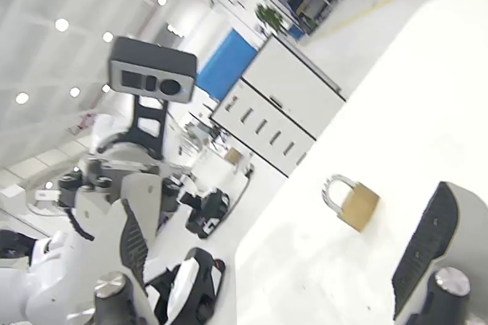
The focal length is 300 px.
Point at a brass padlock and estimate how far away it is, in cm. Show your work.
Pixel: (353, 202)
Opposite edges: (337, 216), (359, 182)
Size in the image = √((359 - 337)² + (216 - 182)²) = 40 px
Physical size ≈ 4.2 cm
Depth = focal length · physical size / size in the image = 300 · 4.2 / 40 = 31.5 cm
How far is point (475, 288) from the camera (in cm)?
7.2
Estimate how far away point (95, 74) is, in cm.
532.5
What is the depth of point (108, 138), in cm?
28.8
